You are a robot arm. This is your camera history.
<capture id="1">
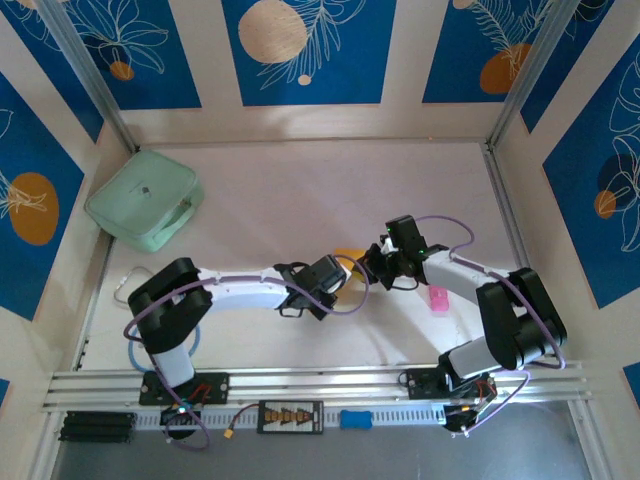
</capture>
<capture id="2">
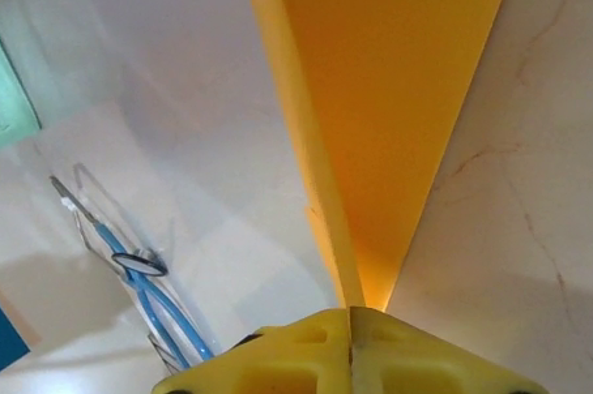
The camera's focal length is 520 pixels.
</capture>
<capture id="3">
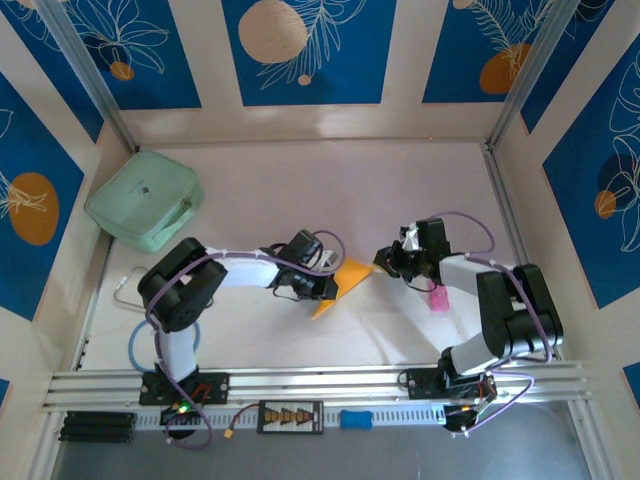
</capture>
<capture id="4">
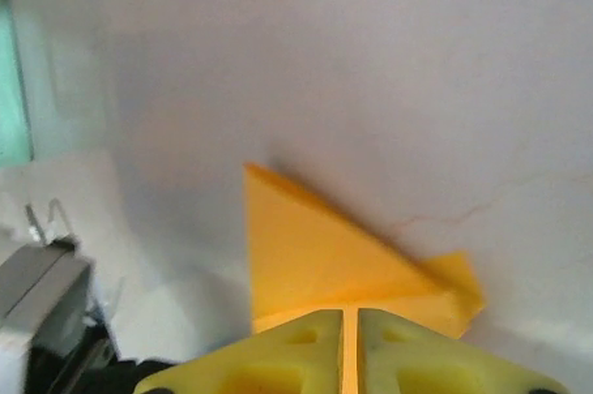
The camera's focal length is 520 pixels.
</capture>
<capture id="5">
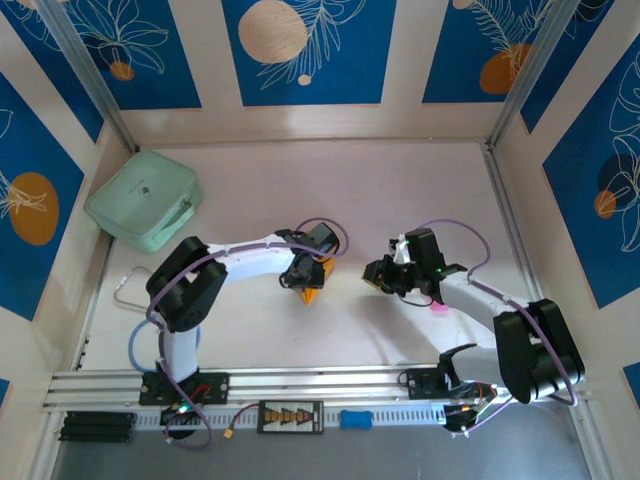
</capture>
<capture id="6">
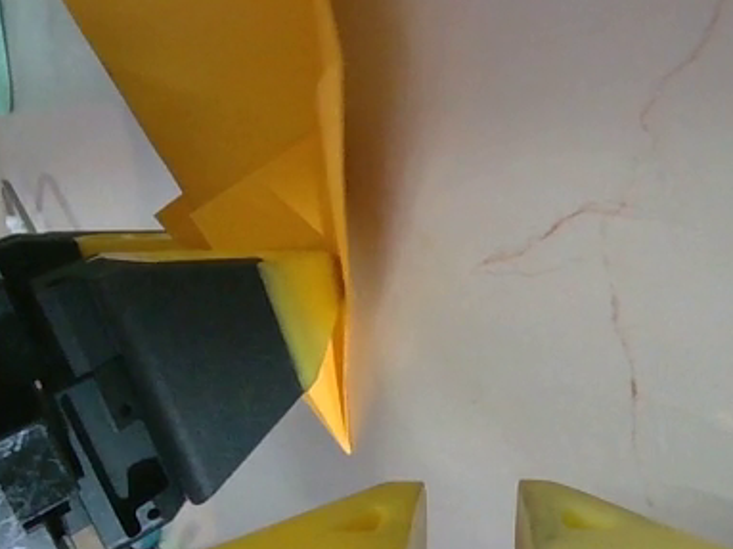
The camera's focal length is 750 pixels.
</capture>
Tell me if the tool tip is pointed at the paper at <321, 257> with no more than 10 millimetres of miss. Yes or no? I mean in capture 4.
no

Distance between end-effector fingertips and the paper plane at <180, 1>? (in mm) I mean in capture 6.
Something like 157 millimetres.

